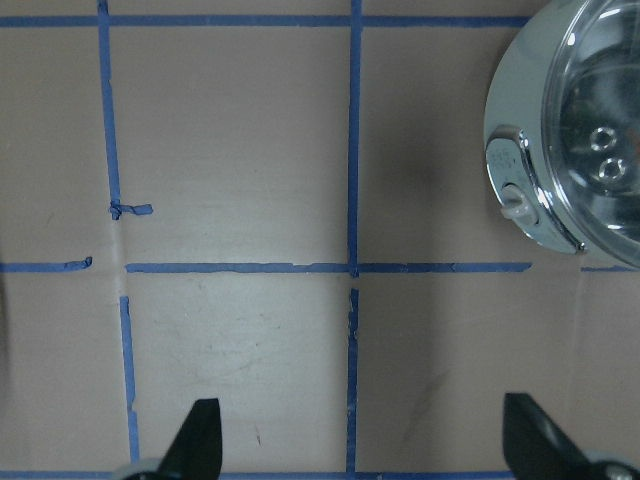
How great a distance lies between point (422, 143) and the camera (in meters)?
0.45

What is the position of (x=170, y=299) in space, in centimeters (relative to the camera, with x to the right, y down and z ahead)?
(-15.9, 6.2, 47.9)

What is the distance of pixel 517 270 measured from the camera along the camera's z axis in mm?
476

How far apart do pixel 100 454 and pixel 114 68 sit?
410 millimetres

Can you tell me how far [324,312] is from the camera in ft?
1.58

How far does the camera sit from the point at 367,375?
1.623 ft

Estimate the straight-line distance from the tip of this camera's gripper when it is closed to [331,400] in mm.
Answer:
358

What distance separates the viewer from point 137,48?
0.43m

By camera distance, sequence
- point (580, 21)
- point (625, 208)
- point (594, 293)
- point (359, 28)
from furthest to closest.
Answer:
point (594, 293), point (359, 28), point (625, 208), point (580, 21)

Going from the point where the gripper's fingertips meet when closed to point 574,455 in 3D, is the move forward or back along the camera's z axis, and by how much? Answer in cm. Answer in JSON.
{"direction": "back", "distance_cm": 5.0}

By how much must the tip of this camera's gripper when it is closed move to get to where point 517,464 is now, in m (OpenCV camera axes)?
(0.045, 0.008, -0.025)

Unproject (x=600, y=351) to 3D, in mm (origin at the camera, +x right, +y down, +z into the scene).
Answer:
(295, 120, 492)

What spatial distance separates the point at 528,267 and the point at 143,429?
0.45 metres

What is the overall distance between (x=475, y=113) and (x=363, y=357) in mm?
272

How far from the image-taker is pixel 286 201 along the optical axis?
462 mm

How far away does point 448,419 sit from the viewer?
504mm

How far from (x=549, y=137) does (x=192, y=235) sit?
0.33 m

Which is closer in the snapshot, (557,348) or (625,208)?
(625,208)

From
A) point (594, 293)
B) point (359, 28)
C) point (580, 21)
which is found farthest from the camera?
point (594, 293)

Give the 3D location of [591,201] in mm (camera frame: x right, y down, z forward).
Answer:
(192, -27, 332)

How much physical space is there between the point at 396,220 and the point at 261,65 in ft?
0.65

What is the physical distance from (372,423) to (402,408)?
37 mm

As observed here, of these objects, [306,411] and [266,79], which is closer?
[266,79]

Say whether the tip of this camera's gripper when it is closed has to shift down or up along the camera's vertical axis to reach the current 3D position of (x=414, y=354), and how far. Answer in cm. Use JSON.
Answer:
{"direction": "down", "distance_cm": 6.4}

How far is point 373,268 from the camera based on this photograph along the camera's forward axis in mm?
474

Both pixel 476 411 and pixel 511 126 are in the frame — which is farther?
pixel 476 411

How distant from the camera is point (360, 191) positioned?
460 millimetres
